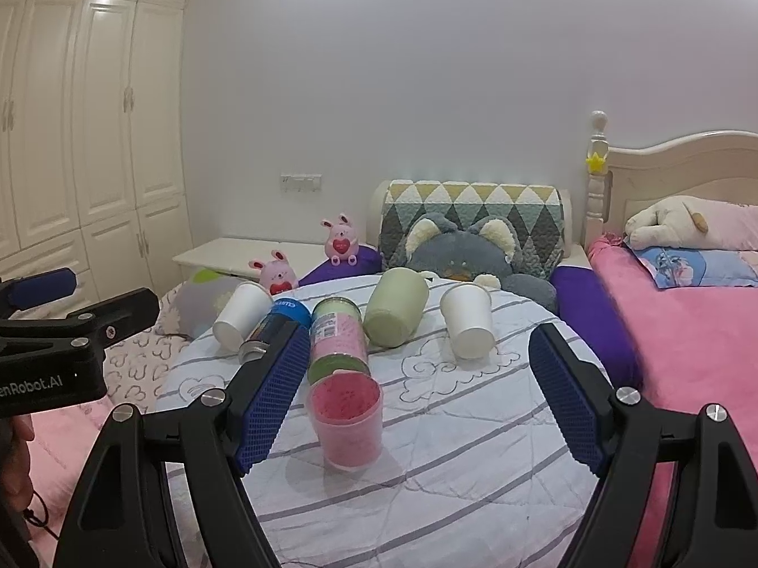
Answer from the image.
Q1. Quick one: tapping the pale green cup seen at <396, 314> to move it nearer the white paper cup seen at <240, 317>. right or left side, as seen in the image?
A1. right

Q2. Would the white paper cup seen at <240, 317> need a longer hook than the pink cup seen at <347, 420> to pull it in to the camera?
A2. yes

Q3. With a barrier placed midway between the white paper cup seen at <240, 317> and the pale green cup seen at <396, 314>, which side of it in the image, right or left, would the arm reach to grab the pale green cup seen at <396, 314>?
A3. right

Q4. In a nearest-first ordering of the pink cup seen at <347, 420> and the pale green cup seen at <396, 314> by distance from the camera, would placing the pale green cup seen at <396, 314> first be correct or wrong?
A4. wrong

